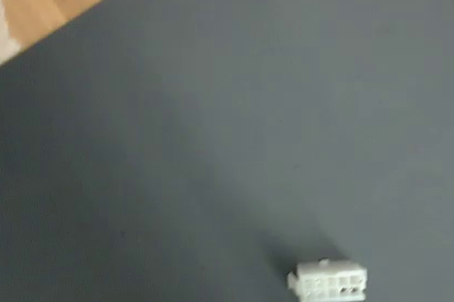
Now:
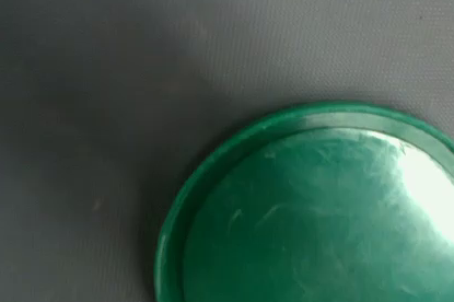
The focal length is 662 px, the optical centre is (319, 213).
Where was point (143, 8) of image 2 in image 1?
out of view
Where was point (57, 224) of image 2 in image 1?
out of view
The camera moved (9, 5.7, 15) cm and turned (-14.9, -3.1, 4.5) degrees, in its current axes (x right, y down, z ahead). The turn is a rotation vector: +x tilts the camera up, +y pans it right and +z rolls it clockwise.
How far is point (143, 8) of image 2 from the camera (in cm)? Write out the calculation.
Match in image 1: out of view, so can't triangulate
Depth by eye: about 14.6 cm
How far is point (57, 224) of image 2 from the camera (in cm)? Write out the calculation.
Match in image 1: out of view, so can't triangulate
Depth by eye: about 16.4 cm
